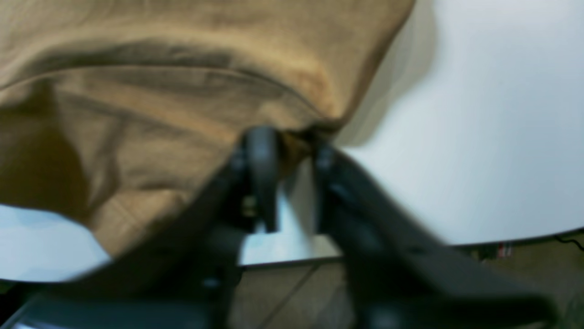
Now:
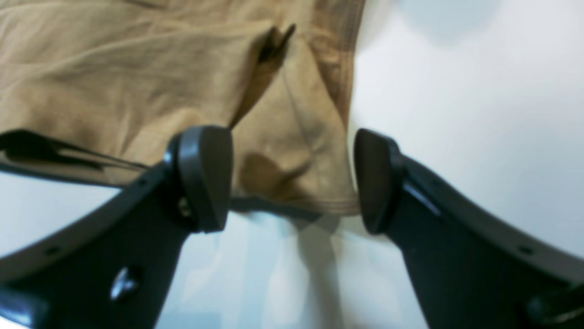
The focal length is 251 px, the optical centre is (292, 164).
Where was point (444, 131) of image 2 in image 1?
out of view
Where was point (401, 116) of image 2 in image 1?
out of view
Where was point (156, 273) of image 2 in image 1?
on the gripper
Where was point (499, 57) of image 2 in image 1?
out of view
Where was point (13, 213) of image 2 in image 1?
out of view
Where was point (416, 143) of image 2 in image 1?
out of view
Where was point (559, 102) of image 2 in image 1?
out of view
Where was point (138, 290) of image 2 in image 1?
on the gripper
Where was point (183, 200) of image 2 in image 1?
on the gripper
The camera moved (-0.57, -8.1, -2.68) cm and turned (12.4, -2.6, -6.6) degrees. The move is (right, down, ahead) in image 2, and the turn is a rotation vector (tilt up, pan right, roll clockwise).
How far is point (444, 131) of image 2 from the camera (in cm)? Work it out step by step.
Match in image 1: out of view, so can't triangulate
Depth by eye ≈ 15.0 cm
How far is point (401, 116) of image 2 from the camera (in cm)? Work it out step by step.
Match in image 1: out of view, so can't triangulate
Depth by eye ≈ 15.1 cm
